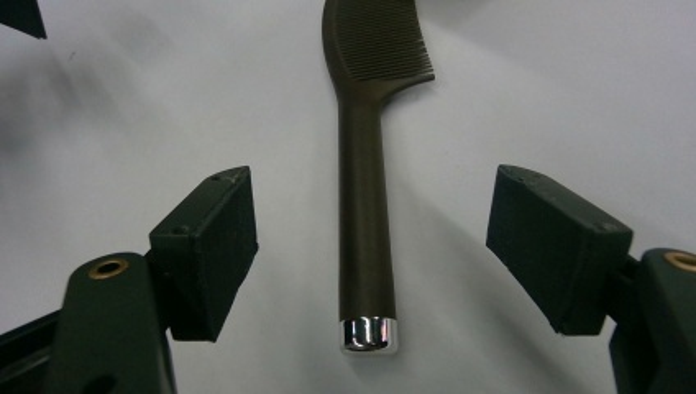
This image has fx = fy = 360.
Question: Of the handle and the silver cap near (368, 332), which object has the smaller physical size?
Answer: the silver cap

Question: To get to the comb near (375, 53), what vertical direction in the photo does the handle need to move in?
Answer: up

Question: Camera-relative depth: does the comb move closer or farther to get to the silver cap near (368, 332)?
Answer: closer

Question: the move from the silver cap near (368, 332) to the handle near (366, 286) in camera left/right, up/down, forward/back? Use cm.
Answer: left: 0.0 cm / up: 1.3 cm / forward: 0.6 cm

